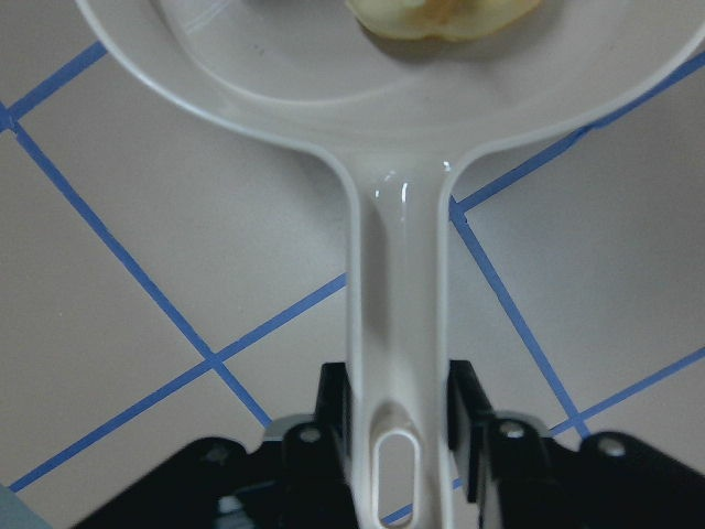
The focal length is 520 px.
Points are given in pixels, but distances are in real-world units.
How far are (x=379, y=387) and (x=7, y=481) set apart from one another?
485 mm

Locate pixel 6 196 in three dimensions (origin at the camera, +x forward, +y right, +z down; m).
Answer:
(0.385, -0.267, -0.050)

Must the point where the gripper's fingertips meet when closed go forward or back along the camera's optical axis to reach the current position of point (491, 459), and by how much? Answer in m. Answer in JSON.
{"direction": "back", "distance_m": 0.058}

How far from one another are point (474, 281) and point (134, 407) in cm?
31.3

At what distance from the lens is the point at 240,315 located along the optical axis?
0.427 m

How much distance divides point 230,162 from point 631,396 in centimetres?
40.9

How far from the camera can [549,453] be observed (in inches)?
4.02

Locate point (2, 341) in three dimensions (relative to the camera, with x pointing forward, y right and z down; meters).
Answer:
(0.422, -0.296, 0.064)

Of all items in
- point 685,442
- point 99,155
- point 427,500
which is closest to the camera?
point 427,500

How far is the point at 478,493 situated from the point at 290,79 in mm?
159

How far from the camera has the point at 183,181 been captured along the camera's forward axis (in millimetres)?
388

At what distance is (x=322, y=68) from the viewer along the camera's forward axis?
0.205 metres

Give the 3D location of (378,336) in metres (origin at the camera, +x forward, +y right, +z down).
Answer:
(0.151, 0.005, 0.021)

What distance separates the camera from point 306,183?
1.295 feet

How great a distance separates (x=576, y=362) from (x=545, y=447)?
391 millimetres

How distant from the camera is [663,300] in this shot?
0.443 meters

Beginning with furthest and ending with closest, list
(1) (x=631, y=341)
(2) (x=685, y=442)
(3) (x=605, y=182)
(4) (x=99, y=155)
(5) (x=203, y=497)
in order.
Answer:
(2) (x=685, y=442) > (1) (x=631, y=341) > (3) (x=605, y=182) > (4) (x=99, y=155) > (5) (x=203, y=497)

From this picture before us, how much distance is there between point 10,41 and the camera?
351mm

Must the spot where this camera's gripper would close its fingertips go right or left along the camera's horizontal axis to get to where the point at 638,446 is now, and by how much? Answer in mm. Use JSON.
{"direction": "right", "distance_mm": 44}

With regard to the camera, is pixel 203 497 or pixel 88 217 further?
pixel 88 217

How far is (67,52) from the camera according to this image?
13.99 inches

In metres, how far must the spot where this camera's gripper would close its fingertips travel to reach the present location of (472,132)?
0.093

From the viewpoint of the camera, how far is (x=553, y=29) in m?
0.200

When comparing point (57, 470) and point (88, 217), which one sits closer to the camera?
point (88, 217)

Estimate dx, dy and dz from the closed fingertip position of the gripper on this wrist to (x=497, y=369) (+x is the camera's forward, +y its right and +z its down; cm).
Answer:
(29.8, 10.9, 5.6)

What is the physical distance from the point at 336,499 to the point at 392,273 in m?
0.080

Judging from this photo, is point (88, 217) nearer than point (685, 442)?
Yes
